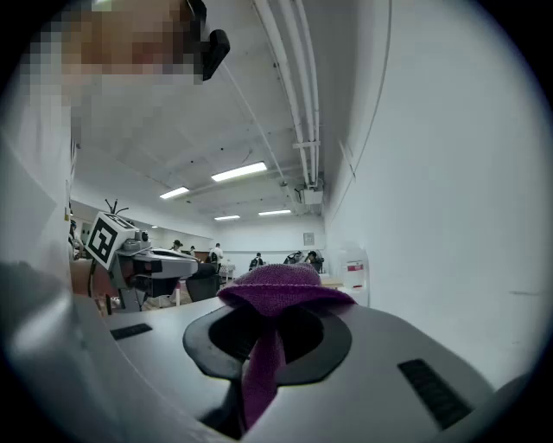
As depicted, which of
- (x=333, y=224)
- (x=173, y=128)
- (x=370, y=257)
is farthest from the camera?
(x=333, y=224)

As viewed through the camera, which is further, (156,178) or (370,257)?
(156,178)

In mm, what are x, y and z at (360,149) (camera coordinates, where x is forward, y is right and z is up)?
(1092, 847, 719)

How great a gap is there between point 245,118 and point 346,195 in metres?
2.290

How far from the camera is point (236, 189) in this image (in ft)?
13.719

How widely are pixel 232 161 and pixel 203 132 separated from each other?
3.351ft

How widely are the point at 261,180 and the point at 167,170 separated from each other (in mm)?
2848

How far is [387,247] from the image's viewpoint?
81.3cm

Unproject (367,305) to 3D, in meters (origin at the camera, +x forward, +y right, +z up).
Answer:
(1.035, 0.924, -0.865)

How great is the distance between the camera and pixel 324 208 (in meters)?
4.612

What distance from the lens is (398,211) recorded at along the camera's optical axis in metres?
0.661

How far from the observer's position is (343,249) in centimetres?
134.5

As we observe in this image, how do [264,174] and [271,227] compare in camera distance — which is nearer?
[264,174]

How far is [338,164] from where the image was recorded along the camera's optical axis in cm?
205.8

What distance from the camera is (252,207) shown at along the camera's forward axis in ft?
17.630

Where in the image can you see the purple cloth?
(281, 290)

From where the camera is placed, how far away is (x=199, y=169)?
3227 mm

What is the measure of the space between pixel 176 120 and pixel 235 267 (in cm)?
563.0
